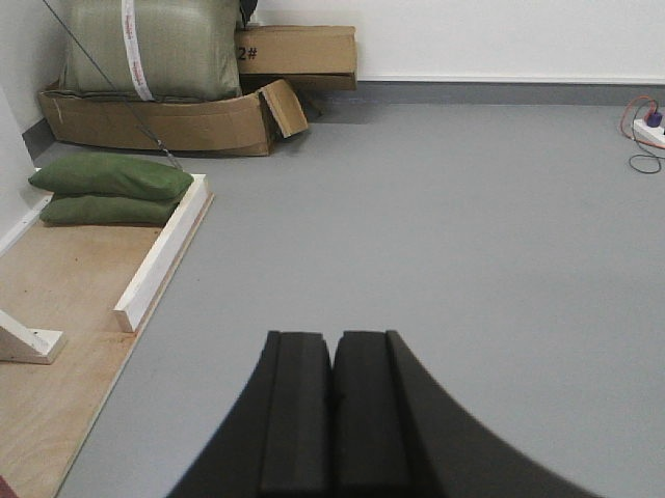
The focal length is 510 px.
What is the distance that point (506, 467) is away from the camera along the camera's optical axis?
8.5cm

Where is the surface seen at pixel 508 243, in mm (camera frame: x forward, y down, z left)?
(1610, 37, -547)

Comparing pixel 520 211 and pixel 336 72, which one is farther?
pixel 336 72

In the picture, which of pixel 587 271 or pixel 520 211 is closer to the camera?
pixel 587 271

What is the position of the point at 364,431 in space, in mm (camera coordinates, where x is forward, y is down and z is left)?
(106, 41, -6)

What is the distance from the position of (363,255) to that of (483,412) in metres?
0.603

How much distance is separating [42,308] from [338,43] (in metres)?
1.458

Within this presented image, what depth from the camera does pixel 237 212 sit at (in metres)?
1.792

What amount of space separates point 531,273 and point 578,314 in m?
0.181

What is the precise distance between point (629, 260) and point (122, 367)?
4.698ft

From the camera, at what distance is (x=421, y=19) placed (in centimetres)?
228.8

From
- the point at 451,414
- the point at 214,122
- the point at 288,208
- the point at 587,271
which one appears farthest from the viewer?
the point at 214,122

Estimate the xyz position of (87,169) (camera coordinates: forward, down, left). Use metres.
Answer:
(1.648, -0.197, 0.780)

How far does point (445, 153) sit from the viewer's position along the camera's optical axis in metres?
2.098

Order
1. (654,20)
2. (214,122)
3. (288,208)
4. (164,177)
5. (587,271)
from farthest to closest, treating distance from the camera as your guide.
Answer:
(654,20), (214,122), (288,208), (164,177), (587,271)

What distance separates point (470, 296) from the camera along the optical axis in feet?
4.670

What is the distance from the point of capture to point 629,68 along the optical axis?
234.0 cm

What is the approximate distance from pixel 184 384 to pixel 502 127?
68.27 inches

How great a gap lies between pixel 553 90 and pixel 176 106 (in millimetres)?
1696

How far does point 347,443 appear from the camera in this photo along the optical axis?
0.335 ft

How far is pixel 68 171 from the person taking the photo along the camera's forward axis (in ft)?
5.431

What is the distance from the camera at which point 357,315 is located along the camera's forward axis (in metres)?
1.373

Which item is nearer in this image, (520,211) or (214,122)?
(520,211)
